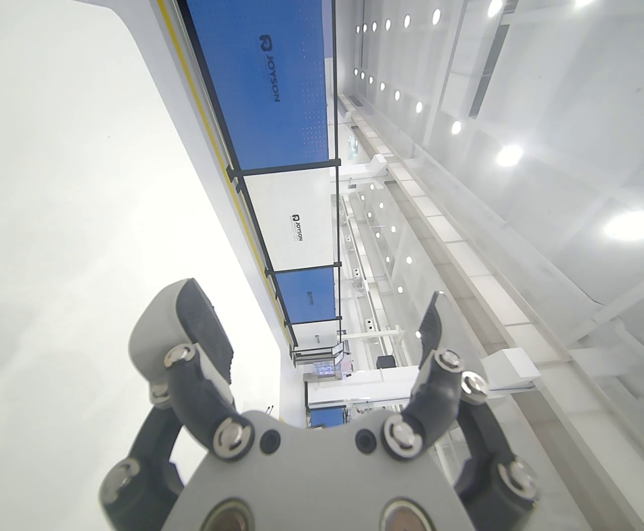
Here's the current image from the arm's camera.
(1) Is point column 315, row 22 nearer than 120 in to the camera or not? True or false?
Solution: true
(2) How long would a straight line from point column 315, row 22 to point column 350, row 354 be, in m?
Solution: about 4.977 m
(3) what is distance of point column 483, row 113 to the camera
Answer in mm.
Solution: about 3110 mm
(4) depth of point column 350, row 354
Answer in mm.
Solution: about 5054 mm
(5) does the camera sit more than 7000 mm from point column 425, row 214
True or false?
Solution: false
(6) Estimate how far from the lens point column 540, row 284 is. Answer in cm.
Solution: about 265.1 cm
